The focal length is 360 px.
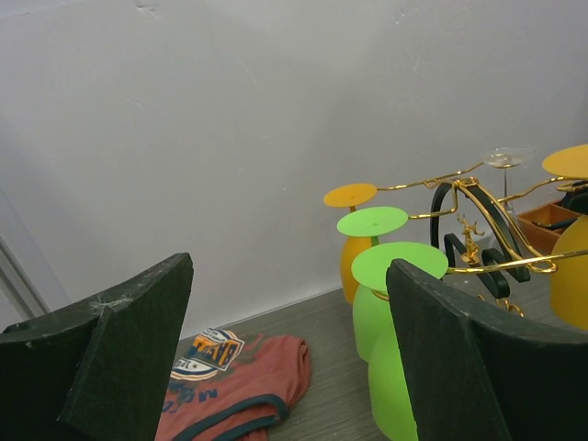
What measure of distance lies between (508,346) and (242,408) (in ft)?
1.638

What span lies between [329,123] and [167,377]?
572 millimetres

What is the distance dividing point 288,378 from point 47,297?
18.20 inches

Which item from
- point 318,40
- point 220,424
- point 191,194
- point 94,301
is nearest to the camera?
point 94,301

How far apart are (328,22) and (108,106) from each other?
1.215ft

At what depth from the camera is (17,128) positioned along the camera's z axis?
53.7 cm

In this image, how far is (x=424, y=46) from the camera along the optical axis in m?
0.620

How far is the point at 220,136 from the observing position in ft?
1.988

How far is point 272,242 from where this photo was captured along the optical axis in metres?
0.698

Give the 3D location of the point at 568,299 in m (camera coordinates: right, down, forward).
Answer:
(0.287, 0.080, 0.373)

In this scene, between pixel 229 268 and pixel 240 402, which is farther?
pixel 229 268

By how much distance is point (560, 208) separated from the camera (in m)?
0.715

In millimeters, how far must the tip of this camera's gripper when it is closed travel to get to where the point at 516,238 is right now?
250

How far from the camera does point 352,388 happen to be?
1.720 ft

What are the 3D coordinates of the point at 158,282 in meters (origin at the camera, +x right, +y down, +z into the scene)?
(-0.043, 0.019, 0.113)

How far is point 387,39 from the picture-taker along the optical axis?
603 mm

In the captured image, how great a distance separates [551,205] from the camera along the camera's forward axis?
2.405 ft

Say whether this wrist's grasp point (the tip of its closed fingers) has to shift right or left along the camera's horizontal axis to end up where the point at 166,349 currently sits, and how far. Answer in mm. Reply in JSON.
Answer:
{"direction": "left", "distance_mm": 41}

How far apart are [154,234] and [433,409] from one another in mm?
615

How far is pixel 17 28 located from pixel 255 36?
330mm

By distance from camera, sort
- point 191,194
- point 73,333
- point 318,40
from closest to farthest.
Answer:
point 73,333 → point 318,40 → point 191,194

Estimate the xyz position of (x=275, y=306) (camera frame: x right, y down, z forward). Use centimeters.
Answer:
(-3.9, 17.3, 74.3)

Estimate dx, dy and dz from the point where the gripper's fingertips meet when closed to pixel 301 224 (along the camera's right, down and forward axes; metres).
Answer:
(0.017, -0.013, 0.549)

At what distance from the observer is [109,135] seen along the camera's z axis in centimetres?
56.8

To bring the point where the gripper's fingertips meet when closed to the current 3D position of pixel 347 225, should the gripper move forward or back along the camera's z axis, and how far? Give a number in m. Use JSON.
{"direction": "forward", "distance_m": 0.237}

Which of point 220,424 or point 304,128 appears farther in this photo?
point 304,128

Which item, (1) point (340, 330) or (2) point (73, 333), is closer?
(2) point (73, 333)
